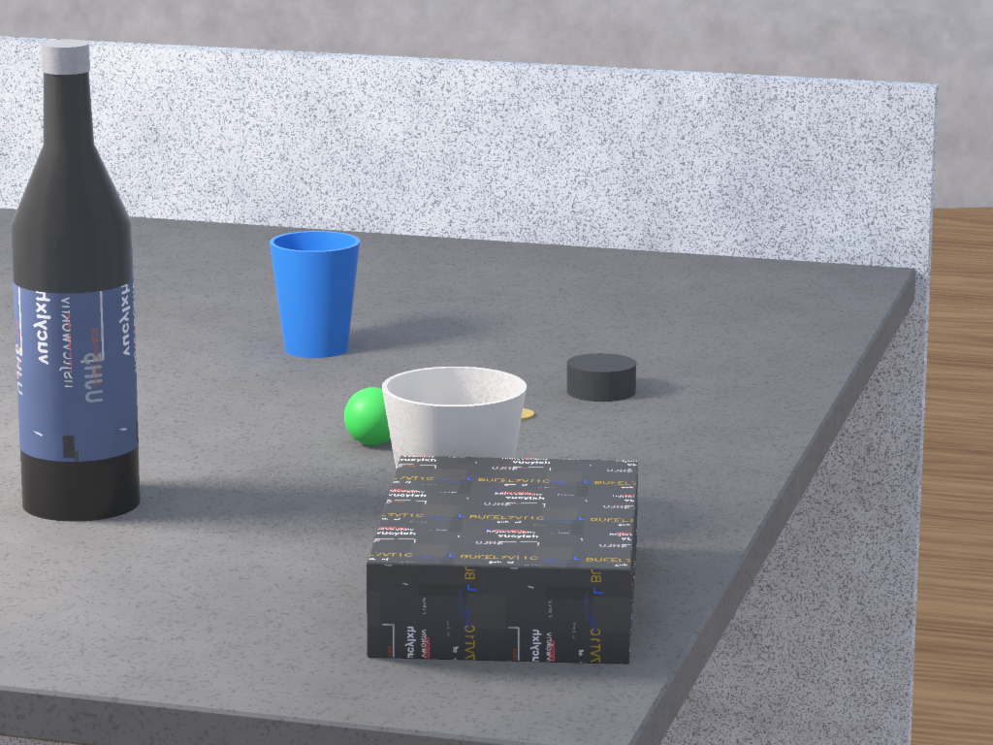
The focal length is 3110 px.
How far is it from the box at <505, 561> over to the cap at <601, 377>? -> Straight line: 0.52 metres.
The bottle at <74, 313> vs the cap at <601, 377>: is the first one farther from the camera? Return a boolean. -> False
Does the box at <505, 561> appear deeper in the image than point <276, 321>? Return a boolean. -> False
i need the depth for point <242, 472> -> Maybe 2.08 metres.
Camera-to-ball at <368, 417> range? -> About 2.12 metres.
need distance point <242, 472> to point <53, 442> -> Approximately 0.16 metres.
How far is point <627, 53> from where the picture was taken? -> Roughly 5.56 metres from the viewpoint.
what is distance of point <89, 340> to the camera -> Point <89, 340> sits about 1.95 metres away.
